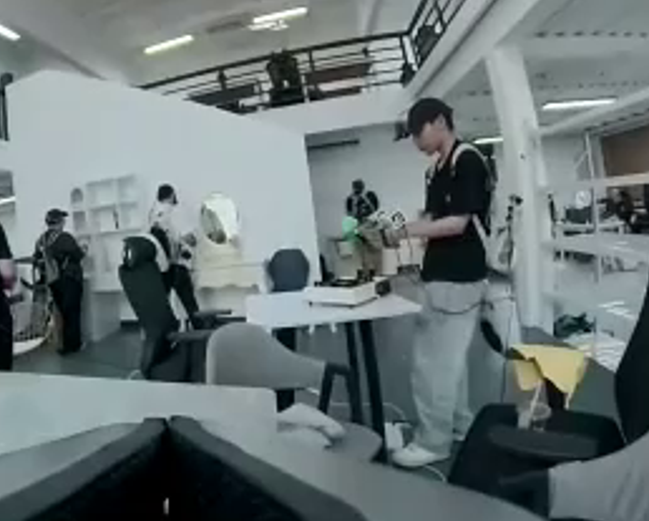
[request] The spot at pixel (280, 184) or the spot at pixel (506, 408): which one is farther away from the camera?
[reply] spot at pixel (280, 184)
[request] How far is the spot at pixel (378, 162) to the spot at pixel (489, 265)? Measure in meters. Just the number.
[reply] 4.94
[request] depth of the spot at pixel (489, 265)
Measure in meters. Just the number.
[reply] 1.71
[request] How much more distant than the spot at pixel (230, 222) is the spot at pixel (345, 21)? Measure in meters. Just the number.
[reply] 3.83
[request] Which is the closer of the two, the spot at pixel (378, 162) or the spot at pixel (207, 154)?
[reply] spot at pixel (207, 154)
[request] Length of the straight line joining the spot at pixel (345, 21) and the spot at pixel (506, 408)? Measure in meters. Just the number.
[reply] 8.73
